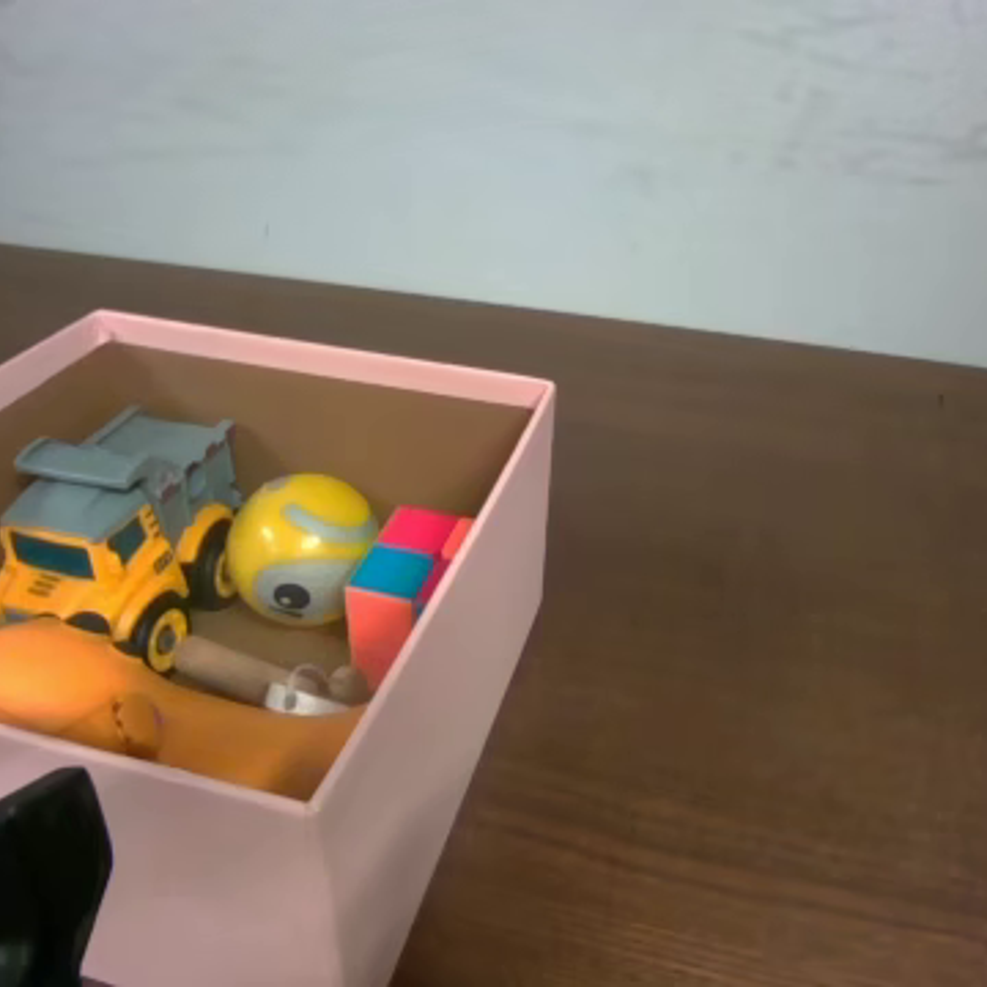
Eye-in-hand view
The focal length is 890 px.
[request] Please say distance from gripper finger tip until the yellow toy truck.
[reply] About 24.6 centimeters
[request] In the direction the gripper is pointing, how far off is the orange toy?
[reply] About 12.0 centimeters
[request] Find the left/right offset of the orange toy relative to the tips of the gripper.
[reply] 13.2 centimeters to the left
